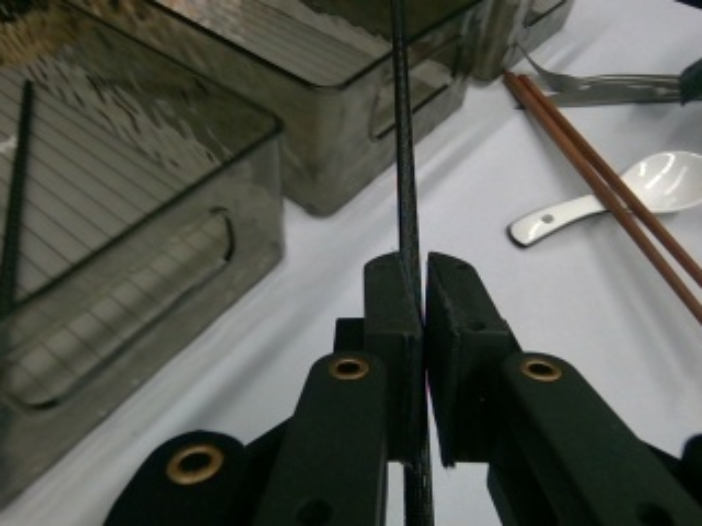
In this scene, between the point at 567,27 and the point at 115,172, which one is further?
the point at 567,27

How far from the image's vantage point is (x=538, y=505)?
6.1 cm

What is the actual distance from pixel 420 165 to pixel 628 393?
0.162 metres

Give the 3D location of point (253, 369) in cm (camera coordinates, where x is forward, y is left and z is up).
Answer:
(19.9, 4.0, -4.4)

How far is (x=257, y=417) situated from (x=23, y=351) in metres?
0.085

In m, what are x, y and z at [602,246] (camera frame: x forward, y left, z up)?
(0.253, -0.137, 0.009)

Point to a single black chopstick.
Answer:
[404, 165]

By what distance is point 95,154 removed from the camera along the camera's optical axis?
0.873 feet

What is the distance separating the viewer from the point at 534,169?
28.7 centimetres

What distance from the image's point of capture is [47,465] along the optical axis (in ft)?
0.551

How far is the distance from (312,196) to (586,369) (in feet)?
0.501

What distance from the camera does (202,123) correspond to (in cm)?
21.2

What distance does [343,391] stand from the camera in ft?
0.219

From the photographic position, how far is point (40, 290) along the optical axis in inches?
4.96

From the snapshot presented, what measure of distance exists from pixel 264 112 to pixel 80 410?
0.123 metres

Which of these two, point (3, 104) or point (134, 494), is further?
point (3, 104)

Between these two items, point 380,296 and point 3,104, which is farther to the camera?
point 3,104

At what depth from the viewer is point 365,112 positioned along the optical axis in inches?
8.62
